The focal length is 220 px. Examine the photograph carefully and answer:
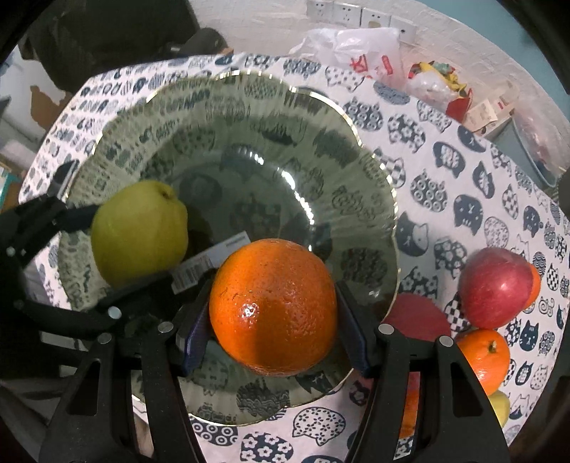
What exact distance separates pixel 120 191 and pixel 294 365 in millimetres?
138

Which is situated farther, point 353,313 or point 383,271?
point 383,271

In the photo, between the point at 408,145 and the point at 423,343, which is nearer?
the point at 423,343

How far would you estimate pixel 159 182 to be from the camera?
0.13 m

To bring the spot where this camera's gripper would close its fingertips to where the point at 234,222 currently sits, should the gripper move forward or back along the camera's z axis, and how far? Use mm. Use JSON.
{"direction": "forward", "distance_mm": 43}

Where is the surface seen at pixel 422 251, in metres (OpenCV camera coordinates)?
(0.124, 0.018, 0.156)

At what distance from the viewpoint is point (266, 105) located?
16.2 cm

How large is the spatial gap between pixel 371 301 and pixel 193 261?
0.13 m

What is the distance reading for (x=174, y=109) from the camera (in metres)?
0.17

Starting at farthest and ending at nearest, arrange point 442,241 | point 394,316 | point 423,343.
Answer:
point 442,241 → point 394,316 → point 423,343

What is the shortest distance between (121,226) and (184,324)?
0.07m

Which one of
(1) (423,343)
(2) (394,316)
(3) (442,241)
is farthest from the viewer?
(3) (442,241)

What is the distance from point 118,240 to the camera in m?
0.10

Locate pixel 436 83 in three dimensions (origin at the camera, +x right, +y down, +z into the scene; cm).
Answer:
(36.0, -32.8, 30.7)

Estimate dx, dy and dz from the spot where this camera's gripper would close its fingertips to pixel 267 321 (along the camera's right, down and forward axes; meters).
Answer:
(-0.004, -0.002, -0.051)

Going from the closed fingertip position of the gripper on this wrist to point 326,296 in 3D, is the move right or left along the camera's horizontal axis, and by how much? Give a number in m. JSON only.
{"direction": "right", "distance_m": 0.021}

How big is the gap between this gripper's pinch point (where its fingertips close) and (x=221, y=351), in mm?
75

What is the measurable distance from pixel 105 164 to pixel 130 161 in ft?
0.09

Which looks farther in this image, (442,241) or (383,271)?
(442,241)

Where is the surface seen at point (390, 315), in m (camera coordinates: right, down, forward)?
(0.066, 0.049, 0.107)

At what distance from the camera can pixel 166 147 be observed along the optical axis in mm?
180

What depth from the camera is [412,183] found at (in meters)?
0.17

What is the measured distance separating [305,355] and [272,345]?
0.02 m

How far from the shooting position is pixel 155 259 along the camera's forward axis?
116 millimetres

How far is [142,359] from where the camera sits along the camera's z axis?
5.3 cm

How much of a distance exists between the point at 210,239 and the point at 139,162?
107 mm

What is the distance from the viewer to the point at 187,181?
0.18 meters
